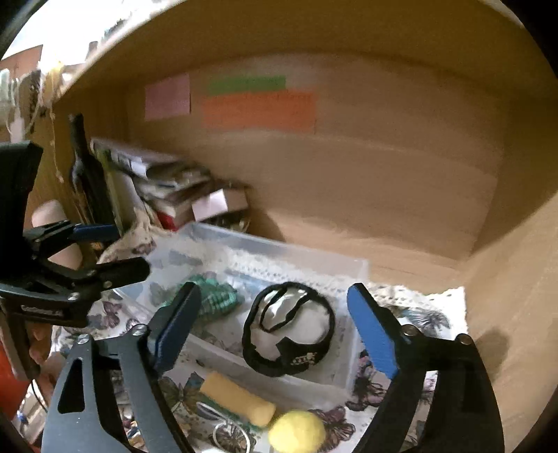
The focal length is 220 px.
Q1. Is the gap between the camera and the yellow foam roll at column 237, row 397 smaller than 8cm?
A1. no

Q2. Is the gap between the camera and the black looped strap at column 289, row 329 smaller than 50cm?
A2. yes

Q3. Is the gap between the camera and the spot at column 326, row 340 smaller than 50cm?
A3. yes

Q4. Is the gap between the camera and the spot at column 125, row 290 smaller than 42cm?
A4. yes

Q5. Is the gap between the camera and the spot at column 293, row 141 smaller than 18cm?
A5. no

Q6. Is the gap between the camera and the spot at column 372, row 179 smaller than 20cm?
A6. no

